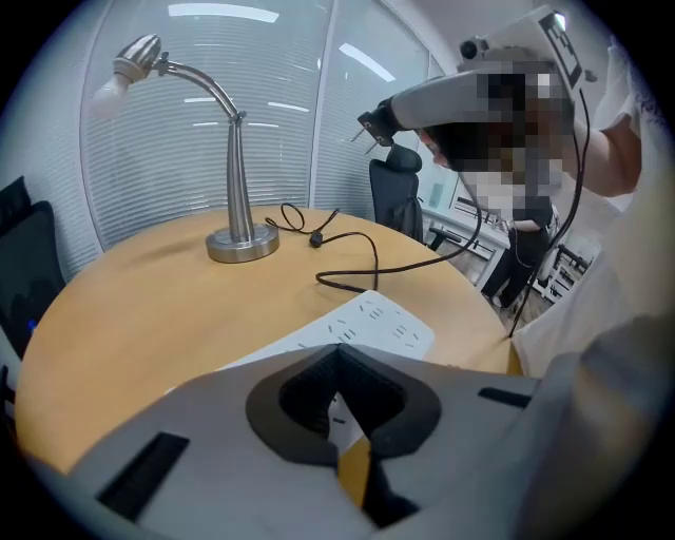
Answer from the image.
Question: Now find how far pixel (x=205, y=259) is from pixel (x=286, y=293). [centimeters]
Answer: About 18.9 centimeters

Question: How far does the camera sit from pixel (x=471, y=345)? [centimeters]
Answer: About 15.4 centimeters

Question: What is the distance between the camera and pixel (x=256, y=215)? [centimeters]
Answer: About 53.5 centimeters

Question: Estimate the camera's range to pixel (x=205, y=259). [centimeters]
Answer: About 24.6 centimeters

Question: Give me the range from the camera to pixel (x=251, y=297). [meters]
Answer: About 0.189 meters

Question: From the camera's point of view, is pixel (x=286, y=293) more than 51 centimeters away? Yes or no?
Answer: No

